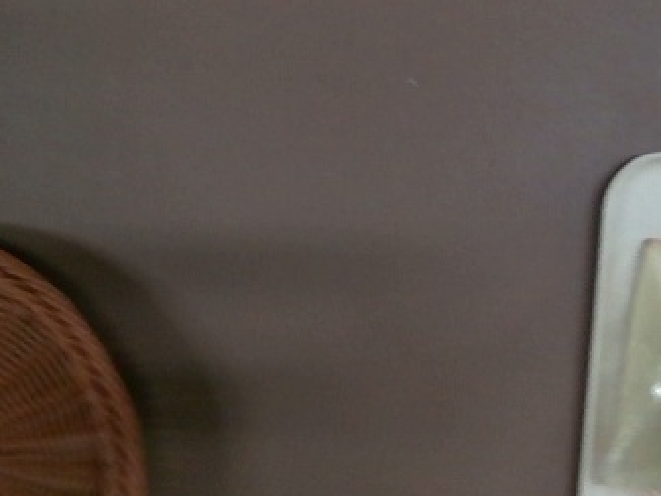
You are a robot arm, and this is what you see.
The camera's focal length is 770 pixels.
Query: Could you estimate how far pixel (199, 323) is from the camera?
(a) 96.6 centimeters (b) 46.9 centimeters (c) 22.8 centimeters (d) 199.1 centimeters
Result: b
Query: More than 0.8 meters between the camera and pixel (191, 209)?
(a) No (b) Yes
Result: a
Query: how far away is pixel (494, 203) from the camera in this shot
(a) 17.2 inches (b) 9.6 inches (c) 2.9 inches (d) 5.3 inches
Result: a
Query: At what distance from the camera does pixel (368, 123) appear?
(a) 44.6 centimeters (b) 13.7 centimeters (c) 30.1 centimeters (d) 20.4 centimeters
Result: a
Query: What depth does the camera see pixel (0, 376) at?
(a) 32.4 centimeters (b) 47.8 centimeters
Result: b
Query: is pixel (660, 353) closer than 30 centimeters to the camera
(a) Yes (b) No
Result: b
